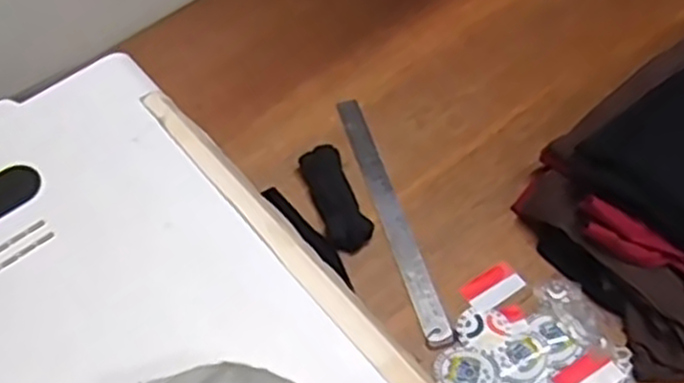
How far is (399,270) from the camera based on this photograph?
0.830m

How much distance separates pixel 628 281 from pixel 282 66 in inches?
19.55

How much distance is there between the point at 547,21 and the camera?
39.85 inches

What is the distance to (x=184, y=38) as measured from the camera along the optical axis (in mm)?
1017

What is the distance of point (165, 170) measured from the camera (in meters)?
0.682

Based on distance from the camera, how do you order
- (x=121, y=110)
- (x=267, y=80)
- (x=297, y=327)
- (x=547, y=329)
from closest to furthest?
(x=297, y=327), (x=121, y=110), (x=547, y=329), (x=267, y=80)

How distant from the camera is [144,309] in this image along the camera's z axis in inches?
24.63

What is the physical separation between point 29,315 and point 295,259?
22.1 cm

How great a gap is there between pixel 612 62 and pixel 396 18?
0.940ft

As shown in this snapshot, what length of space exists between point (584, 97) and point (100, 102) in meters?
0.570

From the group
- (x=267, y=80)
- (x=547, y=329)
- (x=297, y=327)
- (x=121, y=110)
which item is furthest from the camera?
(x=267, y=80)

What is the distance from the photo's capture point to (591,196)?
2.567 ft

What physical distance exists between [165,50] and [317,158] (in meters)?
0.285

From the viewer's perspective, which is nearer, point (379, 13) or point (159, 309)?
point (159, 309)

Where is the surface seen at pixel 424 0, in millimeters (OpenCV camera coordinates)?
(112, -261, 1042)

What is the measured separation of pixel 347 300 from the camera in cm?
62.8

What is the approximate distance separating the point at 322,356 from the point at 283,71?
48.1cm

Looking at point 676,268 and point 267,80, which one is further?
point 267,80

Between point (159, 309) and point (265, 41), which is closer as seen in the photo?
point (159, 309)

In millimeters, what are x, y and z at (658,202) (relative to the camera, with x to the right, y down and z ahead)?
(322, 12, 777)

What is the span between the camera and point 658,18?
1.034m

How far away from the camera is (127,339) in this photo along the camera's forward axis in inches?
24.10

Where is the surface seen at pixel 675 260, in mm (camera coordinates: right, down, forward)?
(338, 70, 771)
